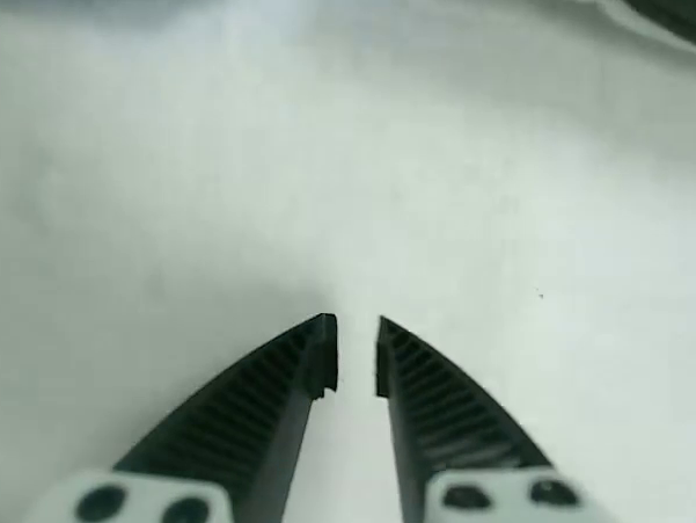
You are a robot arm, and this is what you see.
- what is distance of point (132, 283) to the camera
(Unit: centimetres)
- 13.3cm
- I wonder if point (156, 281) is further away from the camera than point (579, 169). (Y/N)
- N
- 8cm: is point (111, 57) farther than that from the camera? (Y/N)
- Y
